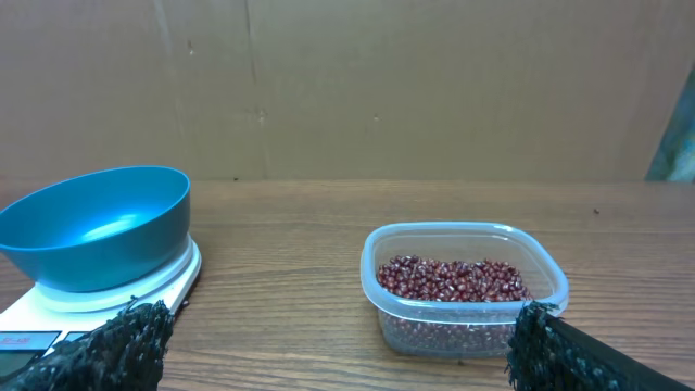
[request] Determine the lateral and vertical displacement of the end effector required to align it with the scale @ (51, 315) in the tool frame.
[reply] The gripper should go 26.7 centimeters left and 16.1 centimeters down.
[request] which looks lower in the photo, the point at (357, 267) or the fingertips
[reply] The fingertips are lower in the photo.
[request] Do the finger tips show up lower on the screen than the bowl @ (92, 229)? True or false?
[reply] True.
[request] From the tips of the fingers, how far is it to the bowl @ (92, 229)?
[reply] About 42.1 centimeters straight-line.
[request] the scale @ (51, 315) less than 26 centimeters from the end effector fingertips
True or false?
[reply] False
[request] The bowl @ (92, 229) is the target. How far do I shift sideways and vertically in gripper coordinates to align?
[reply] To center the bowl @ (92, 229) on the tool axis, the gripper moves 29.1 centimeters left and 13.3 centimeters down.
